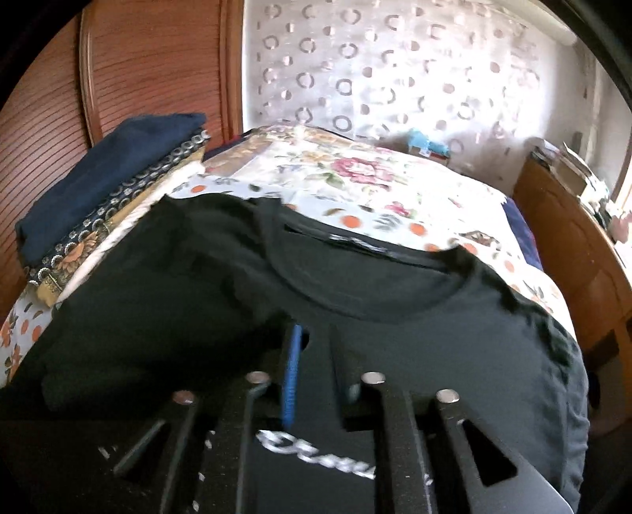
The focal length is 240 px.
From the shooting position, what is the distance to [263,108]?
1676 millimetres

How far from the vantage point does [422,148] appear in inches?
55.02

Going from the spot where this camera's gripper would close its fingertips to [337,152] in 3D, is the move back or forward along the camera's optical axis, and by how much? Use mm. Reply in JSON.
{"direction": "forward", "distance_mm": 844}

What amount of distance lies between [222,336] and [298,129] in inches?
48.07

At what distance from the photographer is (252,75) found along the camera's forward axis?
1469mm

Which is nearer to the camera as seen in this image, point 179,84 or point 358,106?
point 179,84

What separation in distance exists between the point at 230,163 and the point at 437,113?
1471mm

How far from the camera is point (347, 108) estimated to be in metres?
1.51

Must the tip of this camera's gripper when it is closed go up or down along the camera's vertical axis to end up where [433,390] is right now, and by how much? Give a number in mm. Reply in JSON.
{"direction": "down", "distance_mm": 22}

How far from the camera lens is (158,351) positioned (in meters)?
0.10

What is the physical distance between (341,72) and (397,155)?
3.101 ft

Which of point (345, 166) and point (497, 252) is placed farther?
point (345, 166)

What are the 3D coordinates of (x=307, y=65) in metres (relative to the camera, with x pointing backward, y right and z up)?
(-1.335, -0.052, 1.510)

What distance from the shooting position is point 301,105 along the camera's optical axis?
1581 millimetres

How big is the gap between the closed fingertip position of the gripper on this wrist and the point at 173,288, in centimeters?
9.1

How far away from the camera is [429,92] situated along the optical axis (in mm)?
1227

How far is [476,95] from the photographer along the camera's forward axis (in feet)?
3.53

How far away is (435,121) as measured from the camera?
135.9 centimetres

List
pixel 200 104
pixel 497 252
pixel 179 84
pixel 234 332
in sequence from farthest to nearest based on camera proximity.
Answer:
pixel 200 104, pixel 179 84, pixel 497 252, pixel 234 332

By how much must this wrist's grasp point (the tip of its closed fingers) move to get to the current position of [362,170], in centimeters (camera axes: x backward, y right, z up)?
(-72.1, 17.6, 40.9)

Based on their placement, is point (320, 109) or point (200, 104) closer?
point (200, 104)

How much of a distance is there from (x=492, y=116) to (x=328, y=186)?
4.988 feet

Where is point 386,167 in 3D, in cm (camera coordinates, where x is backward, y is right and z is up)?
(-90.3, 29.3, 41.6)

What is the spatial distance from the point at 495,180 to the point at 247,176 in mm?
1800

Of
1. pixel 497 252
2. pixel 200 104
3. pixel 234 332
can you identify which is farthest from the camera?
pixel 200 104

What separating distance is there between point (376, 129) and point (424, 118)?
0.38m

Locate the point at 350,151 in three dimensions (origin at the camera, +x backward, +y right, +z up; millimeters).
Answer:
(-1000, 164, 533)
